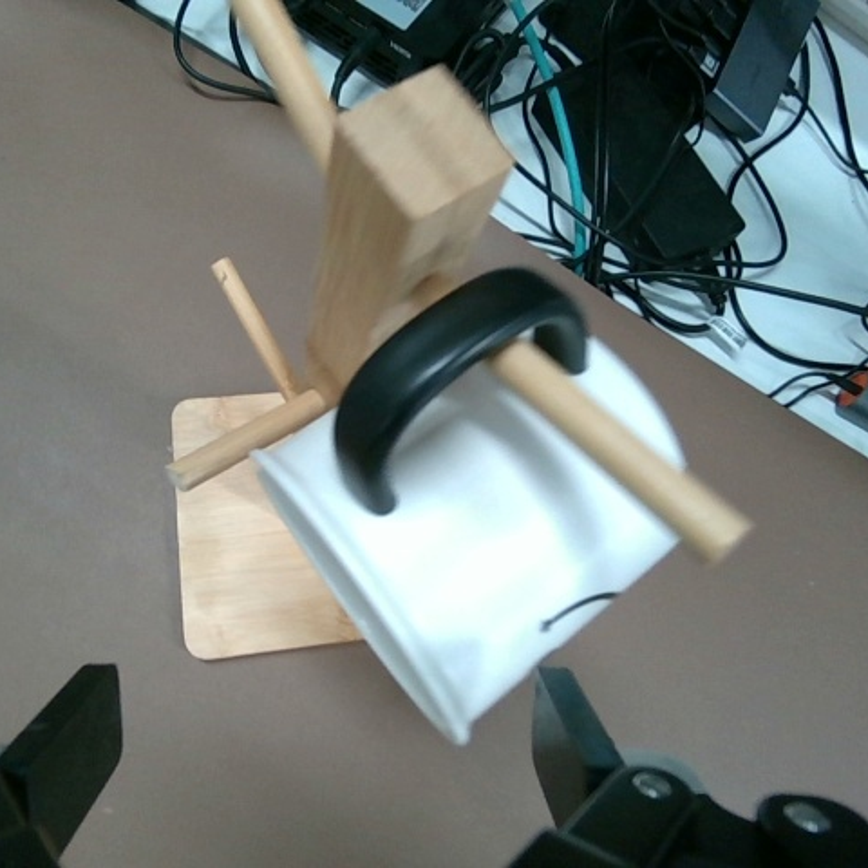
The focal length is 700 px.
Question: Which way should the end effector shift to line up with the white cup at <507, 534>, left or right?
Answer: Right

